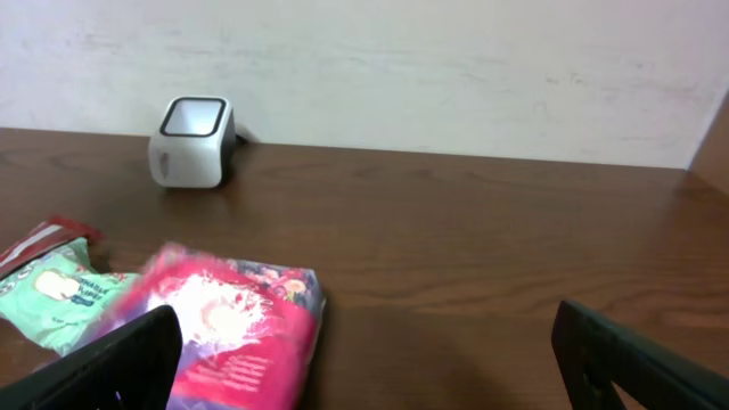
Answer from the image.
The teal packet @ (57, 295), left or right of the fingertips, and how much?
Left 8.5 inches.
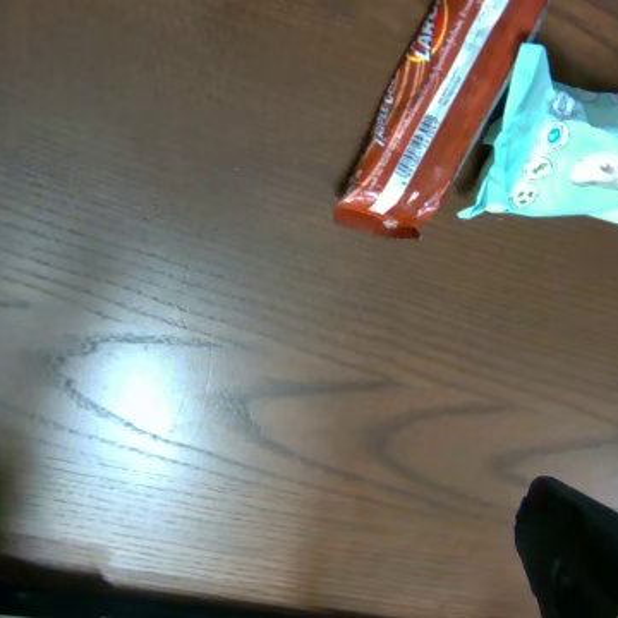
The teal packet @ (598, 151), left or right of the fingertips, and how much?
Right 6.5 inches.
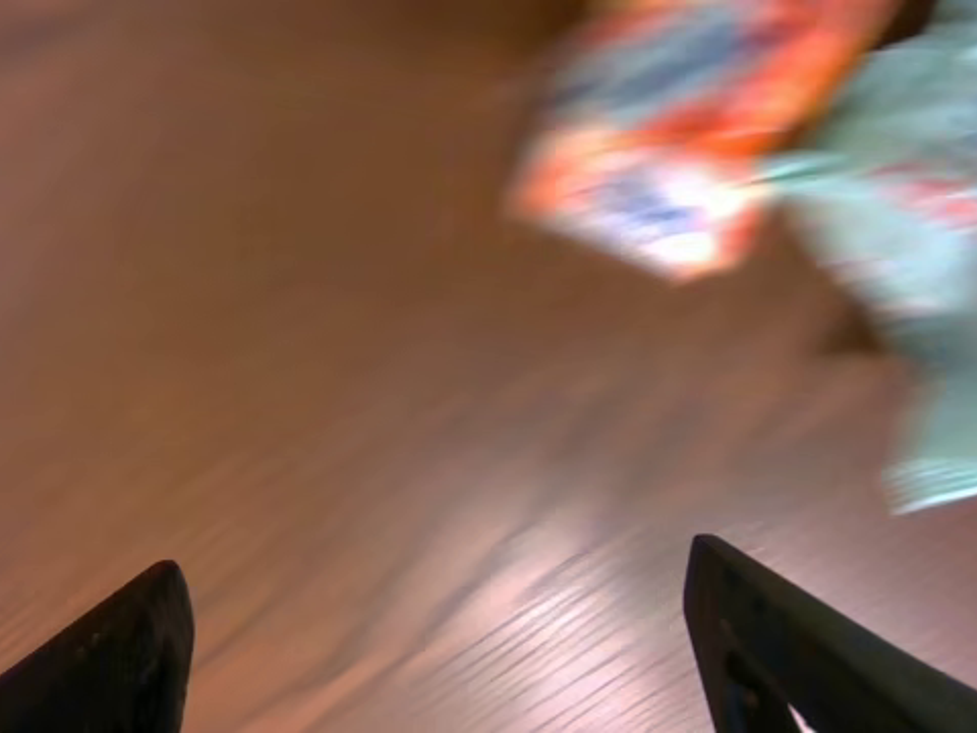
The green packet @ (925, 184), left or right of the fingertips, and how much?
Right 4.3 inches.
